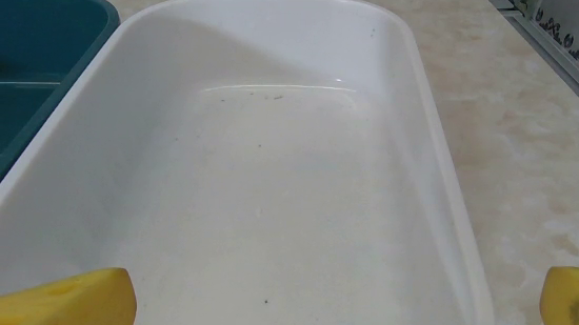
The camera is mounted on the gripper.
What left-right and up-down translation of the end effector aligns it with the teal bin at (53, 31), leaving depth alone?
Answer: 183 mm left and 17 mm up should do it.
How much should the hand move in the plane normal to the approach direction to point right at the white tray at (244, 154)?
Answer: The sideways and vertical offset from the gripper's axis to the white tray at (244, 154) is 55 mm left and 45 mm down.
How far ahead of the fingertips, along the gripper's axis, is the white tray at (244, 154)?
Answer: Approx. 147 mm.
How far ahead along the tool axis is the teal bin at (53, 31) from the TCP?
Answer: Around 199 mm to go.
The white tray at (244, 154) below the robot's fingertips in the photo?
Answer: No.
